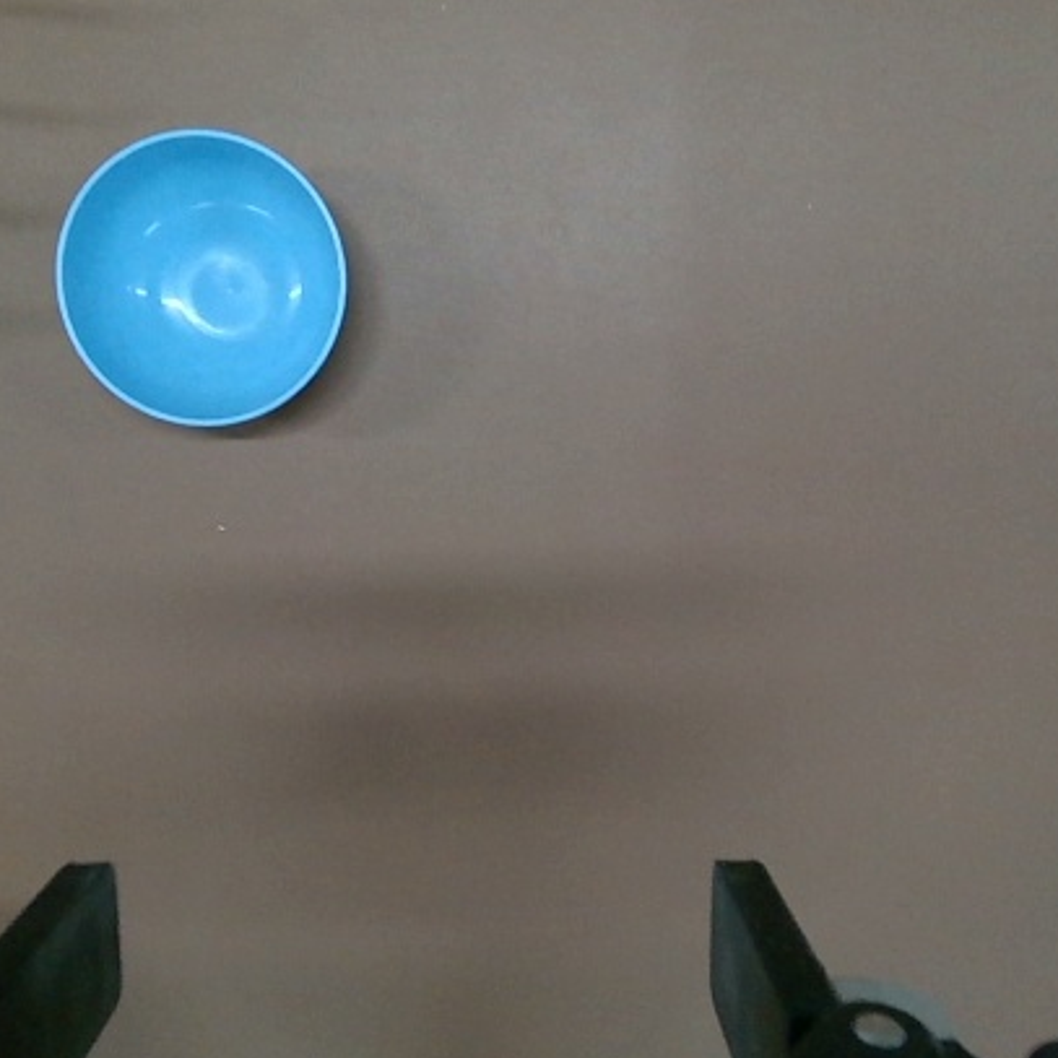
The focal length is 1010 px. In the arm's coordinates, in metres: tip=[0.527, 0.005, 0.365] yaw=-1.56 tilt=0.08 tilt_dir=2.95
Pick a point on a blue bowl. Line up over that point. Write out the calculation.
Blue bowl: at (198, 245)
Where the gripper would land: (474, 502)
Error right in the picture ≈ -0.134 m
Error up in the picture ≈ 0.132 m
Picture right, in the arm's axes = (cos(yaw), sin(yaw)) = (cos(-1.56), sin(-1.56)) = (0.011, -1.000)
Picture up, in the arm's axes = (-sin(yaw), cos(yaw)) = (1.000, 0.011)
Move = error right × picture right + error up × picture up = -0.134 × (0.011, -1.000) + 0.132 × (1.000, 0.011) = (0.131, 0.135) m
Target = tip + move = (0.527, 0.005) + (0.131, 0.135) = (0.658, 0.140) m
Length of the move = √(0.131² + 0.135²) = 0.188 m
Lined up to begin with (within 0.02 m)? 0.188 ≥ 0.02, so no
